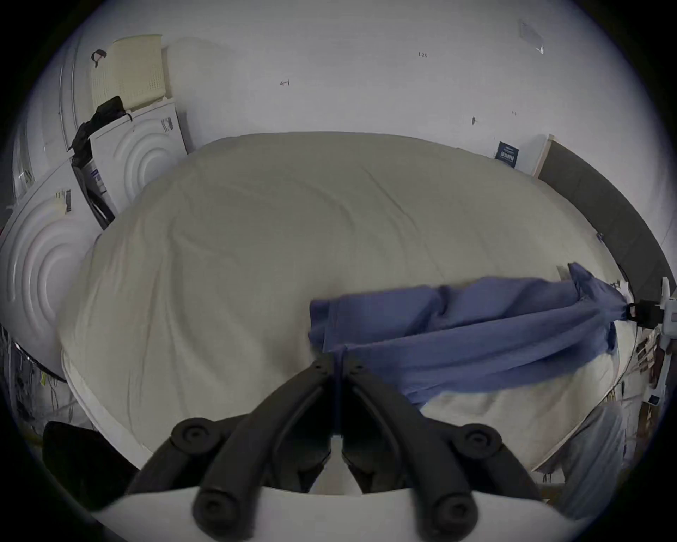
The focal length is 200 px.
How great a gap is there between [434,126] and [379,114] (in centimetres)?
28.9

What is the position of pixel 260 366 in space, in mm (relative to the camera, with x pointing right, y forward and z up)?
(-71, 160, -86)

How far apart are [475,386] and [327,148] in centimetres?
65.8

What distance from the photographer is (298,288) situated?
0.705ft

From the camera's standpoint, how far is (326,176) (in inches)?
15.44

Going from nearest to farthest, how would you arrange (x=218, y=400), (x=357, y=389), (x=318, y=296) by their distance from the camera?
(x=357, y=389)
(x=218, y=400)
(x=318, y=296)

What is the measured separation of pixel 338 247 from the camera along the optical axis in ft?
0.83

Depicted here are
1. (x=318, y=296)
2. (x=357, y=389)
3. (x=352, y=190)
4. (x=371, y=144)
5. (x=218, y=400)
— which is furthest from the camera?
(x=371, y=144)

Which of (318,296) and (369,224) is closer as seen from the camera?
(318,296)

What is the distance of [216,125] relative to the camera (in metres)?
0.76

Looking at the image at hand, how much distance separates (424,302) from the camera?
18.9 centimetres

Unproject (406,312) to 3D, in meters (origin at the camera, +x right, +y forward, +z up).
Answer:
(0.065, 0.185, -0.040)

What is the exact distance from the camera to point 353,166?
439mm

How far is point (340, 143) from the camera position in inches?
23.61

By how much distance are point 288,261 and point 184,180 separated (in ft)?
1.75

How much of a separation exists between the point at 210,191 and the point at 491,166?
3.364 feet

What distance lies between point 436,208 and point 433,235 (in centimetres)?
9.1

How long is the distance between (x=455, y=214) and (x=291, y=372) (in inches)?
14.27

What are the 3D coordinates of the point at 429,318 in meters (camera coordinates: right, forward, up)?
(0.090, 0.182, -0.047)

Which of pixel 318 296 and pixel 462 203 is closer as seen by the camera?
pixel 318 296

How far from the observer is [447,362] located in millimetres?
146

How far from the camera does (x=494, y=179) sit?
1.642ft
